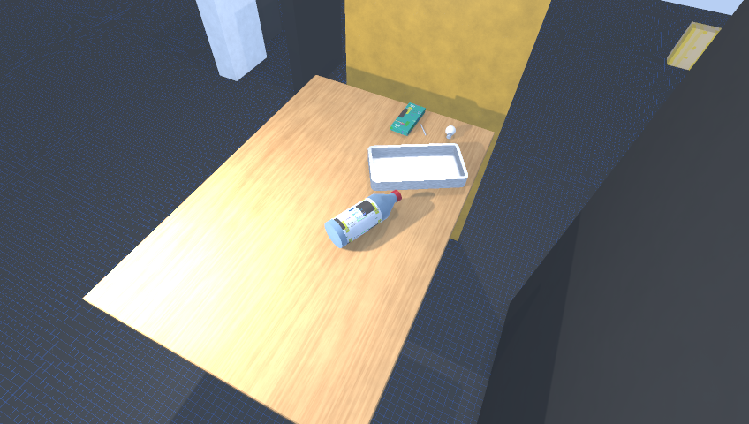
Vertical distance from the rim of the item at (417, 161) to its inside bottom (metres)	0.026
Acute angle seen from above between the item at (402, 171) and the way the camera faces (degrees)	82
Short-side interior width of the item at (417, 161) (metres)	0.121
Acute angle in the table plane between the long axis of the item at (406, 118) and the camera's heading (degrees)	25
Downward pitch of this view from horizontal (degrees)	52
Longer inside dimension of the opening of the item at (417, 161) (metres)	0.242
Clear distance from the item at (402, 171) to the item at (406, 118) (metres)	0.073
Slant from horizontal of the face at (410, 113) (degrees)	0
